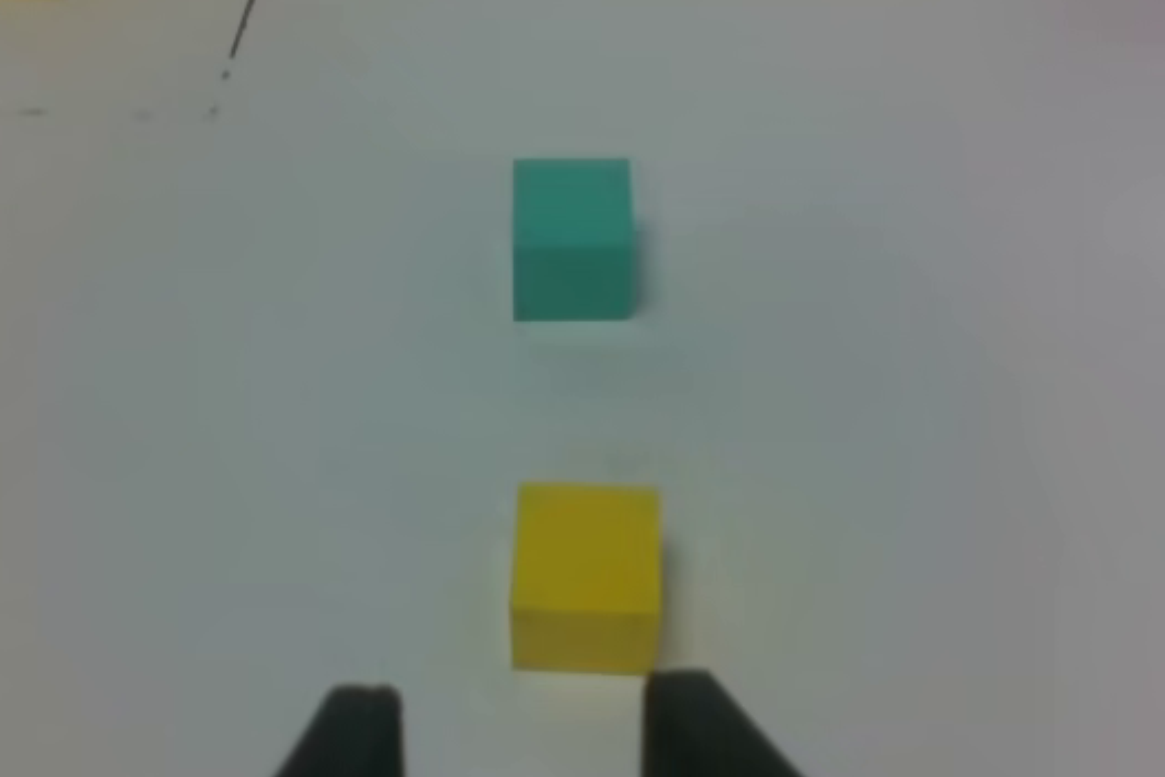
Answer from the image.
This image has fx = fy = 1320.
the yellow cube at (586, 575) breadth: 3.8 centimeters
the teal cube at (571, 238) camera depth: 41.2 centimeters
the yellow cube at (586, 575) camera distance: 34.2 centimeters
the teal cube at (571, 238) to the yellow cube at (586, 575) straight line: 11.9 centimeters
